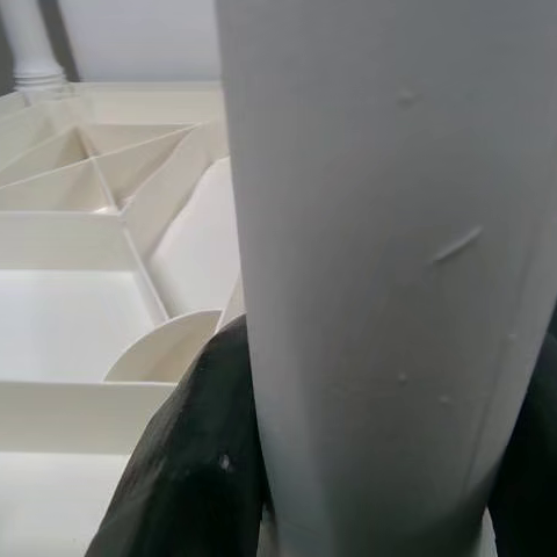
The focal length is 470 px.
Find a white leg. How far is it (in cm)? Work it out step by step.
Pixel: (38, 72)
Endpoints: (11, 48), (48, 39)
Size in pixels = √((48 − 11)² + (48 − 39)²) = 38 px
Real size ≈ 3.5 cm
Depth = focal length × real size ÷ size in pixels = 470 × 3.5 ÷ 38 = 43.3 cm
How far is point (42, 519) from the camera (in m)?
0.132
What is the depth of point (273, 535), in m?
0.067
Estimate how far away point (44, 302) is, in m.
0.235
